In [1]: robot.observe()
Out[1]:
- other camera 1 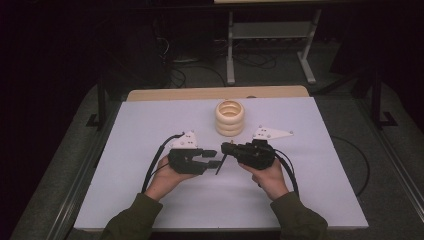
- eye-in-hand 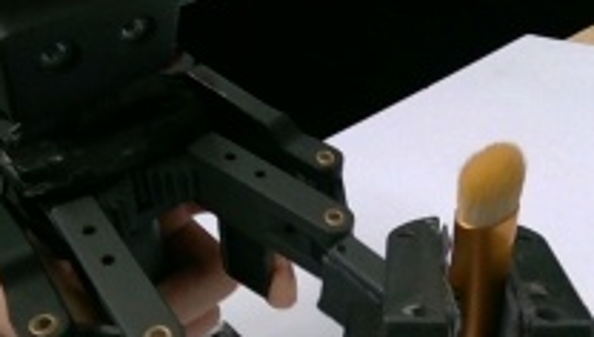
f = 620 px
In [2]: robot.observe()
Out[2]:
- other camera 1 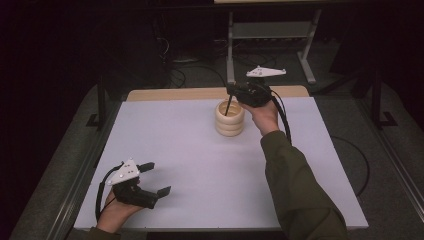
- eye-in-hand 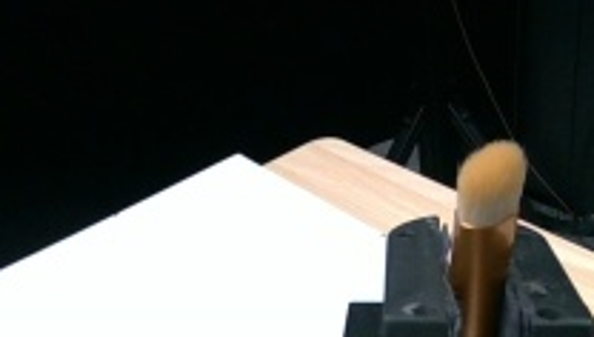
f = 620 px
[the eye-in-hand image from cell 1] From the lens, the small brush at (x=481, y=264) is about seventy-six millimetres away.
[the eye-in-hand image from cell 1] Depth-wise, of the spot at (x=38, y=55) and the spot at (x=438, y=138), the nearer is the spot at (x=38, y=55).
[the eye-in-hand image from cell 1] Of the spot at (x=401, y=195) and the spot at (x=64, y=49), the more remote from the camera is the spot at (x=401, y=195).
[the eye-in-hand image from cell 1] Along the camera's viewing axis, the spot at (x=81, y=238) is one hundred fifty-five millimetres out.
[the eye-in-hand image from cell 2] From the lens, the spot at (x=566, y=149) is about one thousand three hundred thirty-one millimetres away.
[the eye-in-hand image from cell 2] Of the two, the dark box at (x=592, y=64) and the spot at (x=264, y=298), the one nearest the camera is the spot at (x=264, y=298).
